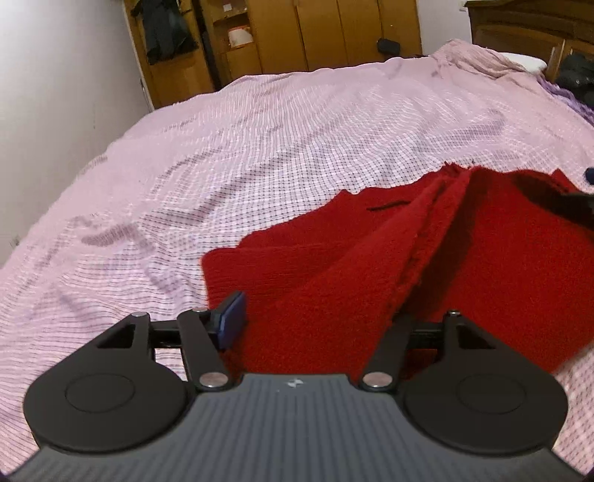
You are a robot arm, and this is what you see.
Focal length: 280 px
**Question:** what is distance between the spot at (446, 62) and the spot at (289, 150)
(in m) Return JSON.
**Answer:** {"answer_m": 1.194}

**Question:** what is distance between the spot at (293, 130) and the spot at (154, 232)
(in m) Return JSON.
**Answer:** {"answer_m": 0.321}

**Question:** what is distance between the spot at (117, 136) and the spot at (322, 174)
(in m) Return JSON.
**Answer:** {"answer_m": 2.695}

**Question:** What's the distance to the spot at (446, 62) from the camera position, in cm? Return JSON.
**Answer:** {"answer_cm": 101.4}

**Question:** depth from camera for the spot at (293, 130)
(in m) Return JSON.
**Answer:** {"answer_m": 0.494}

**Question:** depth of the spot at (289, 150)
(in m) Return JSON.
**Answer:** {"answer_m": 0.396}

